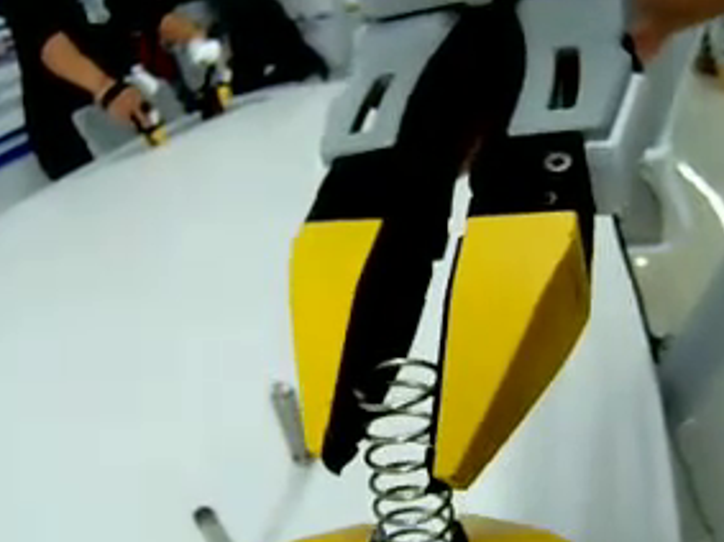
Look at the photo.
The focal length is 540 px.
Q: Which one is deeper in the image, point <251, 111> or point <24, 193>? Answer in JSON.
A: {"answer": "point <24, 193>"}
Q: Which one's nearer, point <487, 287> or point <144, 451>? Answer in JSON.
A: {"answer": "point <487, 287>"}
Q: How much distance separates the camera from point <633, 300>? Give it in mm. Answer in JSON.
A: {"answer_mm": 408}
